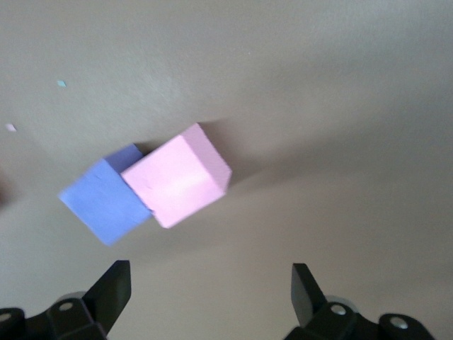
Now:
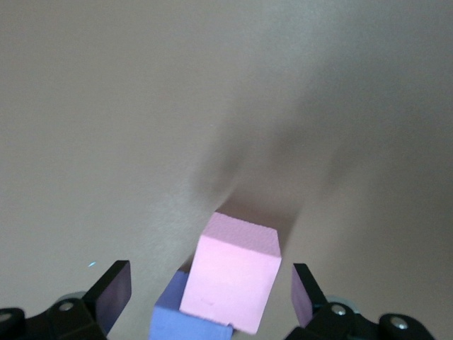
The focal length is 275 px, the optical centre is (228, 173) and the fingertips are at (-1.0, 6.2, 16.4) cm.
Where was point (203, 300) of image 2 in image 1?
[145, 181]
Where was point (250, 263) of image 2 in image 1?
[200, 181]
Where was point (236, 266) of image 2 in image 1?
[188, 176]
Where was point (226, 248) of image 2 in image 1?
[191, 158]
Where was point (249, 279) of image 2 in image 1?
[190, 191]
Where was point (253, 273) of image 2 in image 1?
[197, 189]
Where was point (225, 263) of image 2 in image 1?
[182, 168]
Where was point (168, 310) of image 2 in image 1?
[112, 169]
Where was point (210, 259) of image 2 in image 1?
[173, 157]
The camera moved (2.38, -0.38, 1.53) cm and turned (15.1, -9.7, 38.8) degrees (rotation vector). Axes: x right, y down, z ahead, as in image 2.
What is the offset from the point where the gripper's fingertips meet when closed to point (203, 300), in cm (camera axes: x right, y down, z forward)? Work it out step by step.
In image 1: (145, 181)
Lens distortion: small
Corrected for the turn = (145, 181) rotated by (-15.1, 9.7, -38.8) degrees = (235, 287)
Parallax in x = 235 − 203 = 32 px
Pixels from centre = 235 − 228 = 7 px
Depth = (focal length × move right − pixels from centre × move ahead) ÷ parallax = (275 × 2.38 − 7 × 1.53) ÷ 32 = (654.5 − 10.71) ÷ 32 = 643.79 ÷ 32 = 20.1 cm
Right of the camera = (x − centre x) × depth ÷ focal length = (203 − 228) × 20.1 ÷ 275 = -1.8 cm
Down from the camera = (y − centre y) × depth ÷ focal length = (300 − 173) × 20.1 ÷ 275 = 9.3 cm
Offset = (right, down, depth) − fingertips = (-1.8, 9.3, 20.1) − (-1.0, 6.2, 16.4) = (-0.8, 3.1, 3.7) cm
Would the fingertips close on that exact spot? no
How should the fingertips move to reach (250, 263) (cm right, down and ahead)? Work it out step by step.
In image 1: (200, 181)
Lens distortion: small
Corrected for the turn = (200, 181) rotated by (-15.1, 9.7, -38.8) degrees = (280, 252)
Parallax in x = 280 − 250 = 30 px
Pixels from centre = 280 − 228 = 52 px
Depth = (focal length × move right − pixels from centre × move ahead) ÷ parallax = (275 × 2.38 − 52 × 1.53) ÷ 30 = (654.5 − 79.56) ÷ 30 = 574.94 ÷ 30 = 19.2 cm
Right of the camera = (x − centre x) × depth ÷ focal length = (250 − 228) × 19.2 ÷ 275 = 1.5 cm
Down from the camera = (y − centre y) × depth ÷ focal length = (263 − 173) × 19.2 ÷ 275 = 6.3 cm
Offset = (right, down, depth) − fingertips = (1.5, 6.3, 19.2) − (-1.0, 6.2, 16.4) = (2.5, 0.1, 2.8) cm
Would the fingertips close on that exact spot? no
